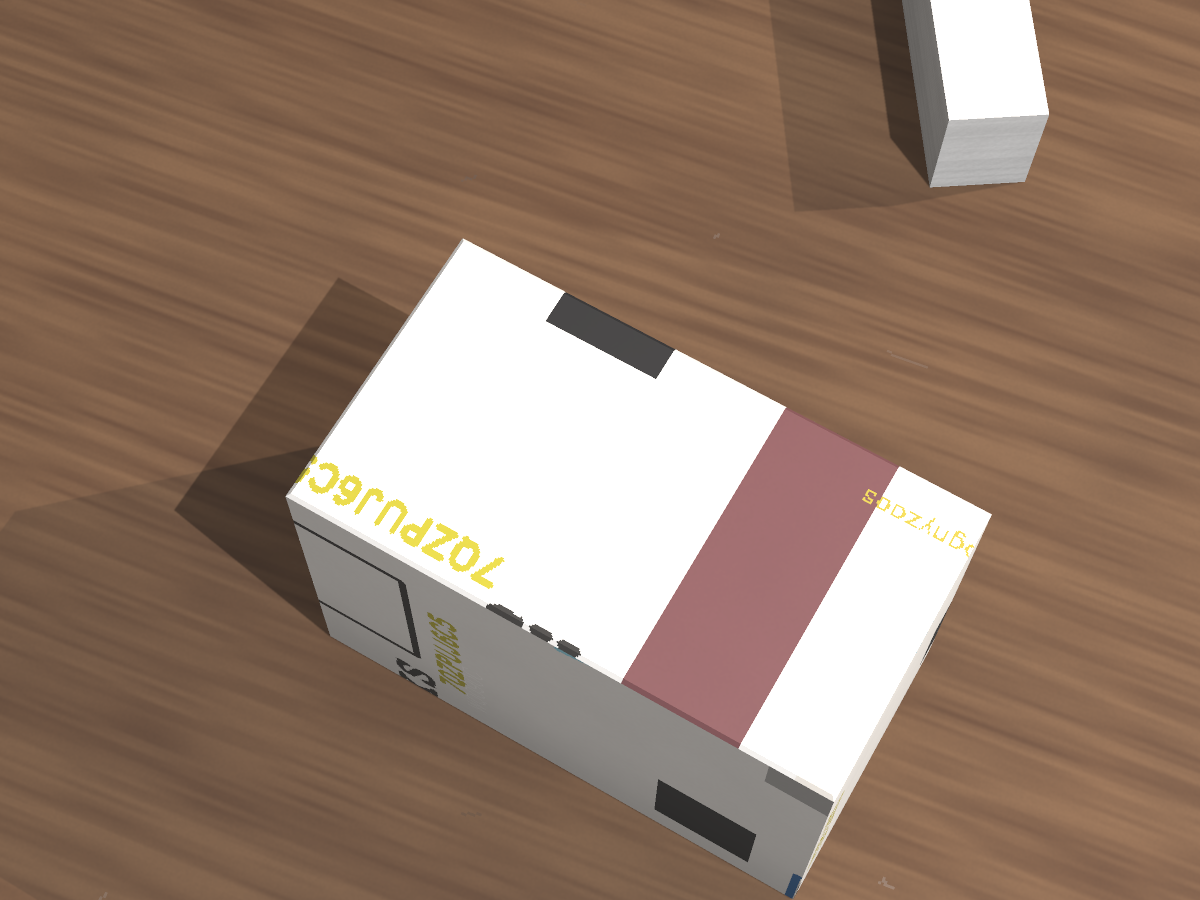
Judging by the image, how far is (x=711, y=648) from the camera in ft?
1.32

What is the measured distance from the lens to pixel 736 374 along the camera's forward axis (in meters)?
0.52

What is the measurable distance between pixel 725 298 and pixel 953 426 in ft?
0.20

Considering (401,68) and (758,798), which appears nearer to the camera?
(758,798)

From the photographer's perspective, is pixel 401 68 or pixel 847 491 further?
pixel 401 68

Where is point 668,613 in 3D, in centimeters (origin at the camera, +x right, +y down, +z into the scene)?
(1.2, 3.0, 40.6)

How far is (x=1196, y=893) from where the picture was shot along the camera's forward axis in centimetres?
47.0

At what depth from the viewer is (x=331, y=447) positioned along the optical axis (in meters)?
0.42

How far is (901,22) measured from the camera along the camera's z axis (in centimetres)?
55.5

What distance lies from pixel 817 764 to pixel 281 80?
0.24 m

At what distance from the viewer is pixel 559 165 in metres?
0.54

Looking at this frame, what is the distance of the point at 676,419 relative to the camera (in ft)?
1.38

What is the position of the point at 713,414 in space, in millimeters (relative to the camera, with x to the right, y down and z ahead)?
(21, -7, 422)

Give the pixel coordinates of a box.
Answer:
[629,562]

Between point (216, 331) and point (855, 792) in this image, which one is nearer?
point (855, 792)

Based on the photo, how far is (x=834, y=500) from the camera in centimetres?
41.5

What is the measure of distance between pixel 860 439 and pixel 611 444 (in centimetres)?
10.8

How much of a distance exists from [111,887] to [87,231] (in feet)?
0.52
